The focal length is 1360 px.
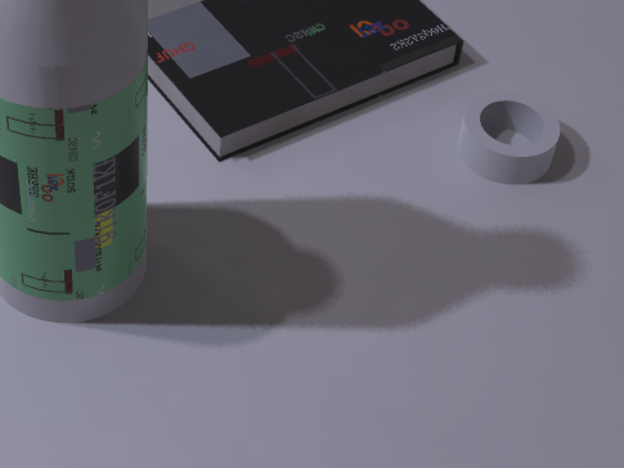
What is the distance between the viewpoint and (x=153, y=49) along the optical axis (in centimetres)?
67.6

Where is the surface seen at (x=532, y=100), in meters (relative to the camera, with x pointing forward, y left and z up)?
(0.674, -0.109, 0.066)

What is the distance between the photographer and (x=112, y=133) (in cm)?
50.8

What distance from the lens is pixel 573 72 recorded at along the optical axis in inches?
28.42

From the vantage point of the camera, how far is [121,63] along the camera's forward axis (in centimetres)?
48.8

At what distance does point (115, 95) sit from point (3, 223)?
0.083 m

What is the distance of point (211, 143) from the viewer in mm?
654

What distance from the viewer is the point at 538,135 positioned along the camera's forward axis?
26.49 inches

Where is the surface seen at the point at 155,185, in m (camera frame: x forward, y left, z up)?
(0.637, 0.074, 0.023)

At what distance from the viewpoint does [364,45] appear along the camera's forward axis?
0.694 meters

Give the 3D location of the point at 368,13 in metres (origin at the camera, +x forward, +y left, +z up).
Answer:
(0.711, -0.030, 0.116)

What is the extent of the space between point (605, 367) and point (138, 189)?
216mm

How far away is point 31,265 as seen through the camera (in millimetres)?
553

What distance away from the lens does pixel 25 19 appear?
46.6cm
